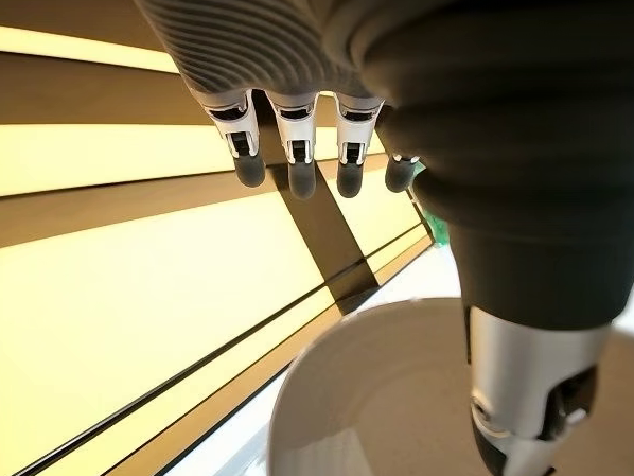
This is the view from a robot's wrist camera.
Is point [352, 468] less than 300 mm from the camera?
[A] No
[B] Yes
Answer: [B]
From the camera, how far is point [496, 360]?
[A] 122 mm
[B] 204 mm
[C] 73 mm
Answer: [C]
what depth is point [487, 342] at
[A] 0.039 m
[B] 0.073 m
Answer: [B]
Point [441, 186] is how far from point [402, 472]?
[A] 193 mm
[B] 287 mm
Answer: [A]
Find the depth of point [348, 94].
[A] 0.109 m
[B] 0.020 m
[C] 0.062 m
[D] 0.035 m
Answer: [A]
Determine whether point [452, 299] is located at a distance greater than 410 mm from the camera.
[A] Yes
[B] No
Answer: [B]
